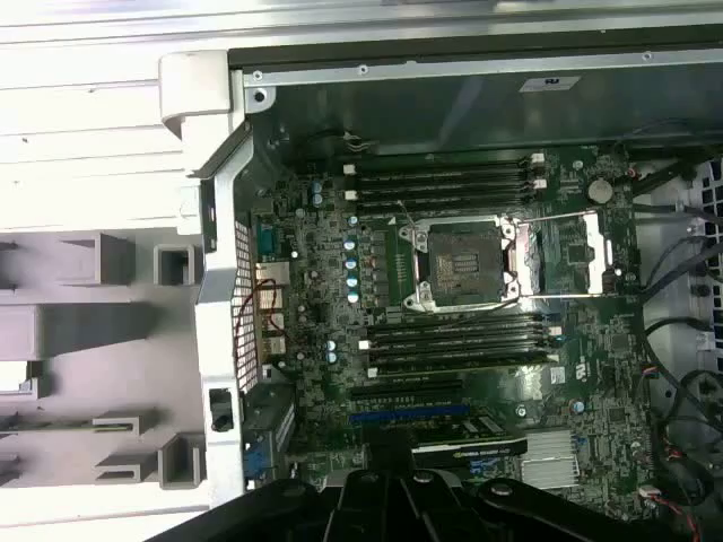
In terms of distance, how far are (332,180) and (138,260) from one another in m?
0.174

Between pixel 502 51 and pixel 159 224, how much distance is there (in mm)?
293

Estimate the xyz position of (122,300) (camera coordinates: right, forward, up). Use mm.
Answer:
(-195, 365, -19)

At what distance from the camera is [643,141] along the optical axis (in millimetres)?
371

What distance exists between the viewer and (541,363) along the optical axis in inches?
13.77

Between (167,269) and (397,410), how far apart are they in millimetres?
210

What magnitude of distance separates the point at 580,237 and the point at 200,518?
13.91 inches

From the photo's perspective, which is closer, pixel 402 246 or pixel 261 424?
pixel 261 424

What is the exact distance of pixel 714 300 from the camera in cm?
36.7

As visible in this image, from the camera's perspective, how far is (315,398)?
35.5 cm

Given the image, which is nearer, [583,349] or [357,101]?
[357,101]

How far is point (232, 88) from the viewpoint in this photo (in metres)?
0.212

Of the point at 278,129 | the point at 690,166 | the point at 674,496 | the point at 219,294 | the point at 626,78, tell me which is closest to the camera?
the point at 219,294

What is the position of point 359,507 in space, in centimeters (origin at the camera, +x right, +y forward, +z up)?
(0.0, 10.1, -5.2)

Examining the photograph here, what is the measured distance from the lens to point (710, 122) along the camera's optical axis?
33.0 centimetres

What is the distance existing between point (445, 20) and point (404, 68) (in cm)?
22.2

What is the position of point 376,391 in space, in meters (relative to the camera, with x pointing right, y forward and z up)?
(0.013, 0.353, -0.090)

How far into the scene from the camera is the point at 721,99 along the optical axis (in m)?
0.281

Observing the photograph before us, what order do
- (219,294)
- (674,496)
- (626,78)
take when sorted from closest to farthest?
(219,294), (626,78), (674,496)

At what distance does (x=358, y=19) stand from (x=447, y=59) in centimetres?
21.4

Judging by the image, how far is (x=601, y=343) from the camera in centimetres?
36.2

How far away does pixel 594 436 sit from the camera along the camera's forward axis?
1.177 feet

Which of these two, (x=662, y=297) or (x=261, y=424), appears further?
(x=662, y=297)
